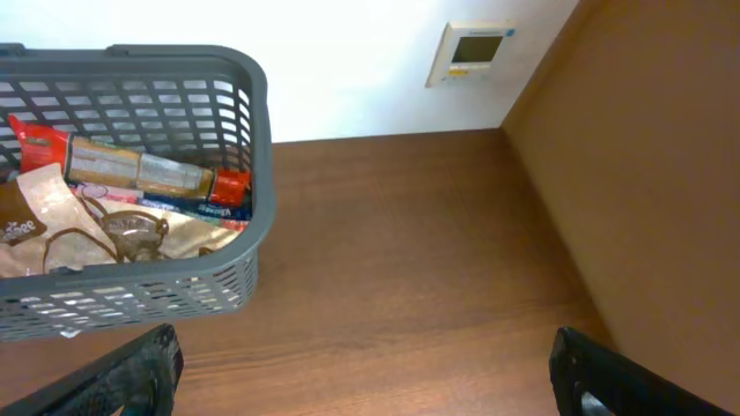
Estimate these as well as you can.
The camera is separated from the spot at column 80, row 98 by 47.4 cm.
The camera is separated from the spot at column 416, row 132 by 83.2 cm.
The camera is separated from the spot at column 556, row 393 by 9.3 cm.
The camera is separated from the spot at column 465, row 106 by 79.2 cm.
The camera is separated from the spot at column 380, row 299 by 62.0 cm.
